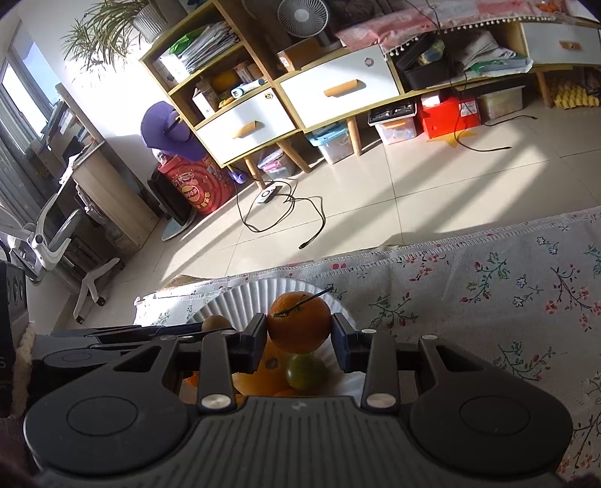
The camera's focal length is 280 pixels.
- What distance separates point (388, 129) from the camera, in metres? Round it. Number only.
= 0.91
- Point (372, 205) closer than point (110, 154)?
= Yep
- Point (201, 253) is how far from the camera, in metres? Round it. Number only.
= 1.11
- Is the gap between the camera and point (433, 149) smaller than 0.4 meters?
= Nope
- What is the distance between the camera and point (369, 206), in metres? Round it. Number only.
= 0.80
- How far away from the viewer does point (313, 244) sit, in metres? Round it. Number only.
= 0.81
